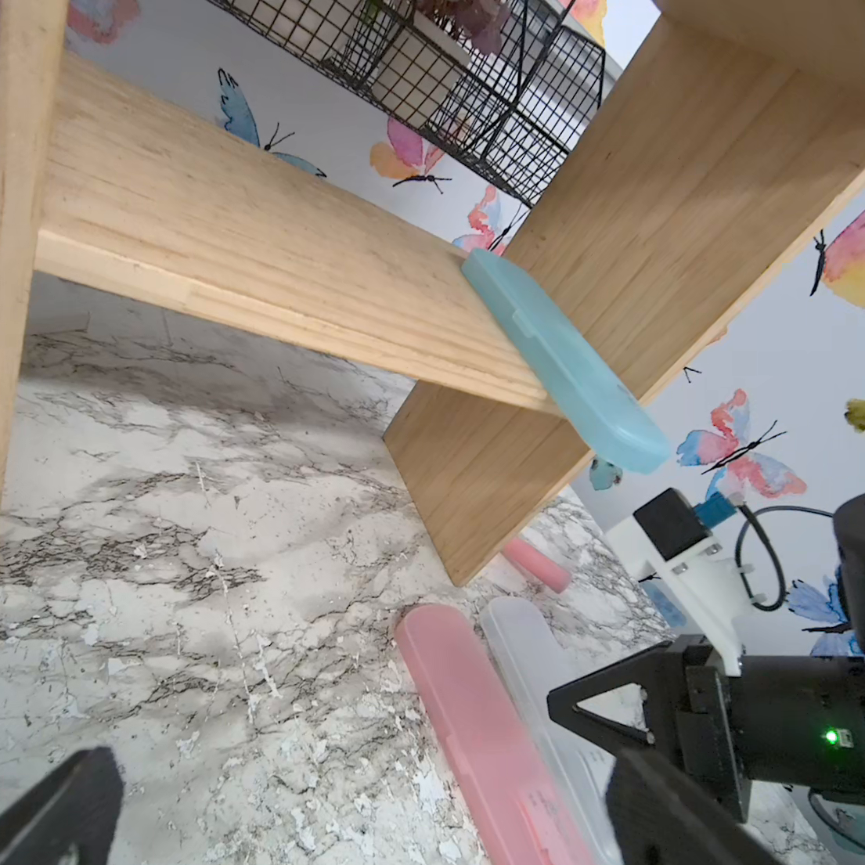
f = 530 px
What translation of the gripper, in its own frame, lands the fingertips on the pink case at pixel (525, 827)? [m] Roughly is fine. 0.11 m right, then 0.27 m down, then 0.16 m forward
